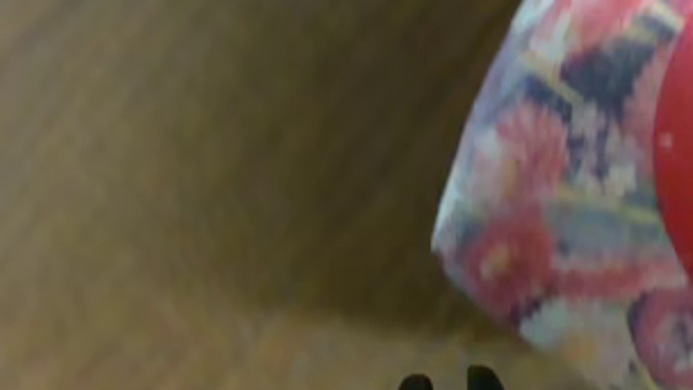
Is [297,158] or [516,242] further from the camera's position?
[297,158]

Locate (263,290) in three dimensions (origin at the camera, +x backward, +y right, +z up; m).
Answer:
(-0.152, -0.016, -0.019)

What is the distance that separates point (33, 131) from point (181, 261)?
0.05 metres

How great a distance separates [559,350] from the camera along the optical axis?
0.09m

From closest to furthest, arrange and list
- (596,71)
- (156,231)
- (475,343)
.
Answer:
(596,71) → (475,343) → (156,231)

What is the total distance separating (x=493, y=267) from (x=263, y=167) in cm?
7.7

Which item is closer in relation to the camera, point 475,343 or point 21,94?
point 475,343

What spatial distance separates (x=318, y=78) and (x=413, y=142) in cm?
2.4

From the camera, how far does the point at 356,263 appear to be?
0.479 ft

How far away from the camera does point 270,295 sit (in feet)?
0.50

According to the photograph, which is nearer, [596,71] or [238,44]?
[596,71]

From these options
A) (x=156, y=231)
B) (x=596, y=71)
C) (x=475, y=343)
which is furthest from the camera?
(x=156, y=231)

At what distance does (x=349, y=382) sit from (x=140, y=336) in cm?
4.7

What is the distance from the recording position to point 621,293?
0.08 meters

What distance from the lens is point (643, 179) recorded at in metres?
0.08

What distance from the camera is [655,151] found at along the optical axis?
0.08 m

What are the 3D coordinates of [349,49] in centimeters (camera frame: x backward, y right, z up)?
(-14.7, 0.1, 2.9)

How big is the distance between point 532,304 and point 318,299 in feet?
0.23

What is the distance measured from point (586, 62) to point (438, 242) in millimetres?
27

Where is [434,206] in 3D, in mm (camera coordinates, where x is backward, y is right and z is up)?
(-141, 17, -2)

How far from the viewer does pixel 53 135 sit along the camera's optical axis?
0.555ft

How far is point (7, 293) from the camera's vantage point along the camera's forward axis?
172 mm

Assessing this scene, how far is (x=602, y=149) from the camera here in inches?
3.10
